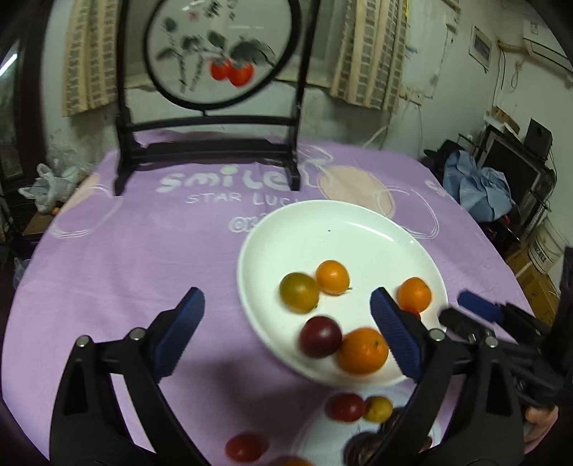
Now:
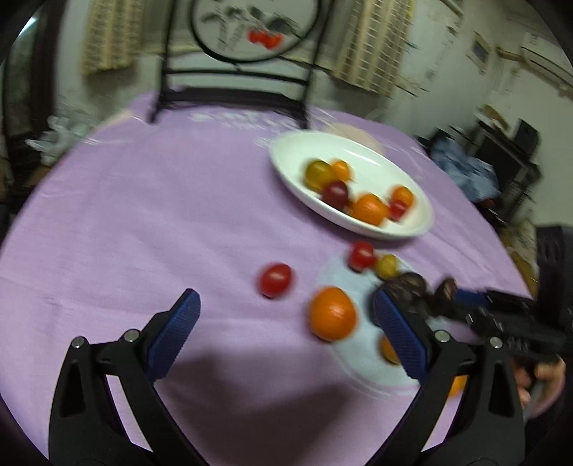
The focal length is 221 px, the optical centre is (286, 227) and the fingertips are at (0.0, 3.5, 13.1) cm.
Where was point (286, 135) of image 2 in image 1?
[265, 217]
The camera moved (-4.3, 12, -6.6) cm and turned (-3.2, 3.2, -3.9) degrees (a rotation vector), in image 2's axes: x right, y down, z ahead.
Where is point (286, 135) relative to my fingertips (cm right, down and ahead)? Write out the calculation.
In image 1: (265, 217)
Lens distortion: too large to triangulate
Depth by eye: about 32.5 cm
Right of the camera: about 0.0 cm
Down from the camera: about -14.5 cm
Offset = (right, down, depth) - fingertips = (0.0, -14.5, 32.5) - (0.0, 3.5, 13.1) = (0.0, -18.0, 19.4) cm
Would the fingertips close on that exact spot? no
